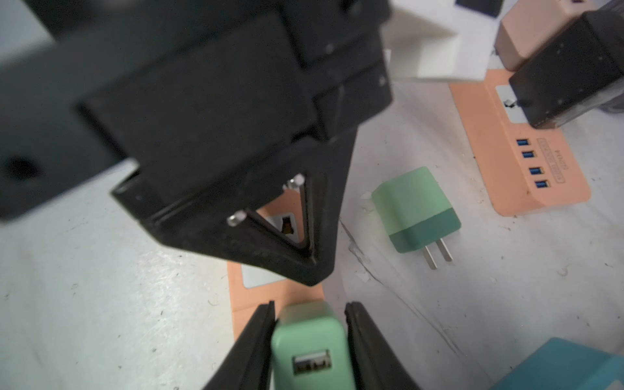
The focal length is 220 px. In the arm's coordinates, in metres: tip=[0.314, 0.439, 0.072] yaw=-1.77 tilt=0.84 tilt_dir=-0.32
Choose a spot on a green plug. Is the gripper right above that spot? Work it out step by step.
Green plug: at (309, 334)
Going straight down, the gripper lands at: (309, 315)
Gap right in the image ≈ -0.005 m
Gap up in the image ≈ -0.003 m
Image right, in the arm's axes = (cos(yaw), sin(yaw)) = (cos(-1.77), sin(-1.77)) = (-0.198, -0.980)
Image up, in the arm's axes = (-sin(yaw), cos(yaw)) = (0.980, -0.198)
Move = gap right × image right + gap up × image up = -0.005 × (-0.198, -0.980) + (-0.003) × (0.980, -0.198) = (-0.002, 0.005) m
New position = tip + move = (0.314, 0.439) + (-0.002, 0.005) = (0.312, 0.444) m
Length of the move = √((-0.002)² + 0.005²) = 0.005 m
Lined up (within 0.02 m)? 0.005 < 0.02, so yes
